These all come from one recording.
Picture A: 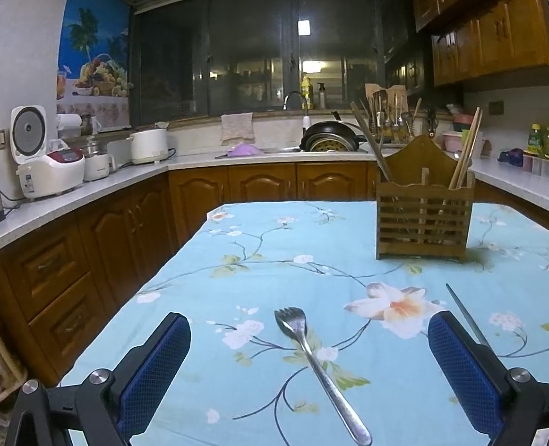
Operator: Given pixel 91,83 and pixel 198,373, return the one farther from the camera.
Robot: Pixel 91,83.
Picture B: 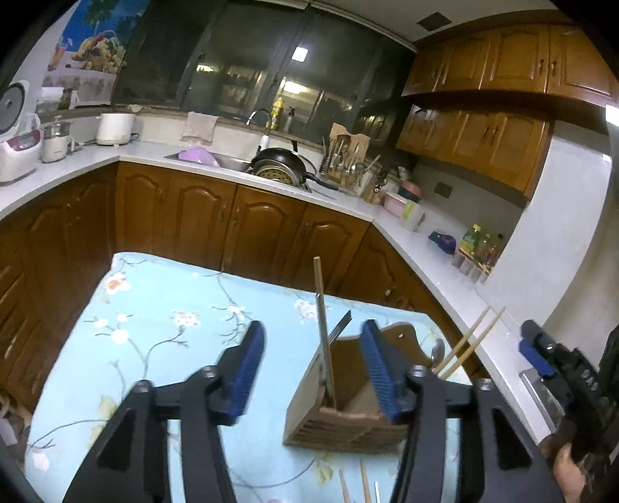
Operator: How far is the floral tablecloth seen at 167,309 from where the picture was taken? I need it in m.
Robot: 0.32 m.
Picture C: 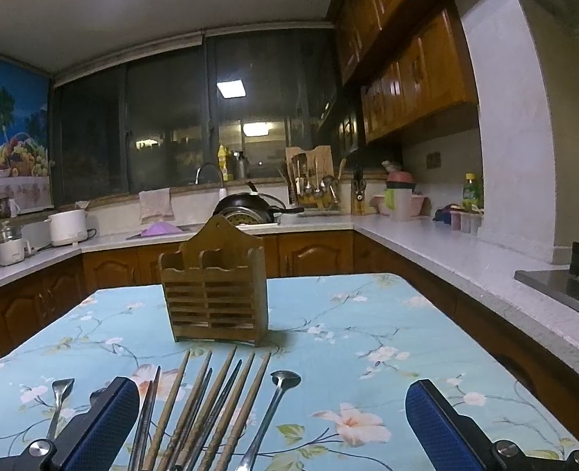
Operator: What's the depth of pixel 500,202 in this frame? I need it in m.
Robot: 0.79 m.
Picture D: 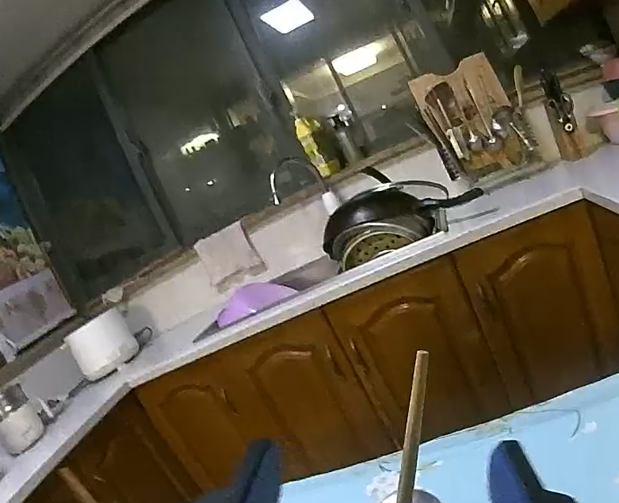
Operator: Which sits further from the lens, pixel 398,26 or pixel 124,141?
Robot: Pixel 124,141.
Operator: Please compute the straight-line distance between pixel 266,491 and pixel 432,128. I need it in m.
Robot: 1.35 m.
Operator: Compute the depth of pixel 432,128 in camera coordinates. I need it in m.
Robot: 1.33 m.
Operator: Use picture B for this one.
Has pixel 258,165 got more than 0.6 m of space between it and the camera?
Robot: Yes.
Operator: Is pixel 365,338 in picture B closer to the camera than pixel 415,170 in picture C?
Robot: Yes.
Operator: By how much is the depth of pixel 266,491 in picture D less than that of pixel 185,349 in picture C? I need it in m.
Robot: 0.31 m.
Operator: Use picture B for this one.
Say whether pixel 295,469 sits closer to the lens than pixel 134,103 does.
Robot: Yes.
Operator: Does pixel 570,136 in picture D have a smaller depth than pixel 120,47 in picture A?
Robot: Yes.
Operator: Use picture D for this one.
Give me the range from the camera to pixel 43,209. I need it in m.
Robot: 2.06 m.
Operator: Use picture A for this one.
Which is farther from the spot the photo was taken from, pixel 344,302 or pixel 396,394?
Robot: Pixel 344,302.
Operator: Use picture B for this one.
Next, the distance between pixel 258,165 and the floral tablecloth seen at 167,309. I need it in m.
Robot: 0.99 m.
